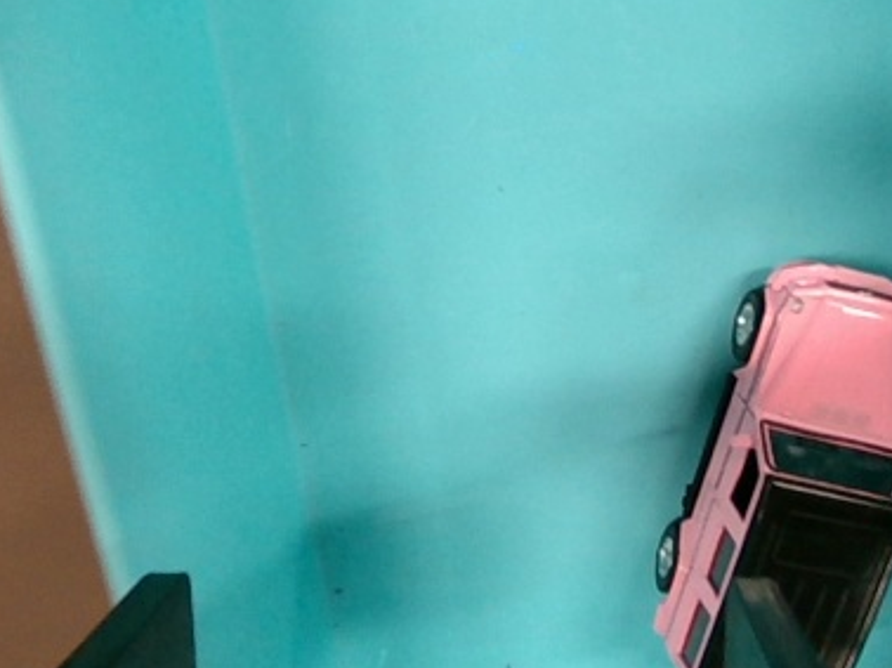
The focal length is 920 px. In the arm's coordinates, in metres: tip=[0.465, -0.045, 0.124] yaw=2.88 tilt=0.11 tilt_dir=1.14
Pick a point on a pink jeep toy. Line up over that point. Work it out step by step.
Pink jeep toy: at (803, 494)
Going straight down, the gripper lands at: (497, 372)
Offset right in the picture ≈ 0.082 m
Offset up in the picture ≈ -0.017 m
Picture right, in the arm's axes = (cos(yaw), sin(yaw)) = (cos(2.88), sin(2.88)) = (-0.966, 0.259)
Picture up, in the arm's axes = (-sin(yaw), cos(yaw)) = (-0.259, -0.966)
Move = offset right × picture right + offset up × picture up = 0.082 × (-0.966, 0.259) + (-0.017) × (-0.259, -0.966) = (-0.075, 0.038) m
Target = tip + move = (0.465, -0.045) + (-0.075, 0.038) = (0.390, -0.007) m
Length of the move = √((-0.075)² + 0.038²) = 0.084 m
Lined up already (within 0.02 m)? 0.084 ≥ 0.02, so no
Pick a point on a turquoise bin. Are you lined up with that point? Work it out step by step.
Turquoise bin: at (425, 46)
Going straight down, the gripper lands at: (497, 372)
Offset right in the picture ≈ -0.019 m
Offset up in the picture ≈ 0.099 m
Picture right, in the arm's axes = (cos(yaw), sin(yaw)) = (cos(2.88), sin(2.88)) = (-0.966, 0.259)
Picture up, in the arm's axes = (-sin(yaw), cos(yaw)) = (-0.259, -0.966)
Move = offset right × picture right + offset up × picture up = -0.019 × (-0.966, 0.259) + 0.099 × (-0.259, -0.966) = (-0.007, -0.101) m
Target = tip + move = (0.465, -0.045) + (-0.007, -0.101) = (0.458, -0.146) m
Length of the move = √((-0.007)² + (-0.101)²) = 0.101 m
Lined up (within 0.02 m)? 0.101 ≥ 0.02, so no
